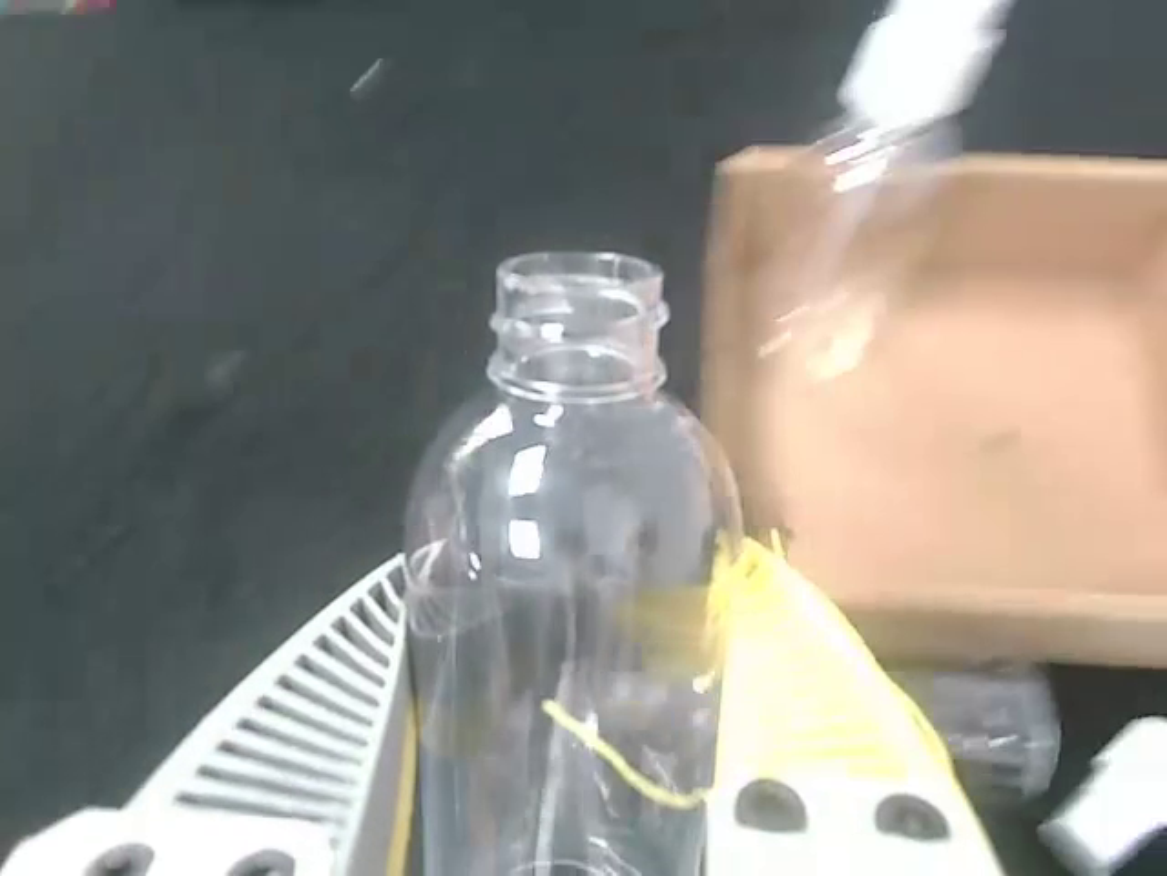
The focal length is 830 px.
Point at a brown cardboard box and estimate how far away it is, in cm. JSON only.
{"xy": [967, 488], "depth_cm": 29.2}
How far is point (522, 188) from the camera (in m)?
0.368
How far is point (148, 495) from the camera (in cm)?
30.7
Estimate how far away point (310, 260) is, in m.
0.357
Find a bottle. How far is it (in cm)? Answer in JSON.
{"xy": [573, 493], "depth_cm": 9.8}
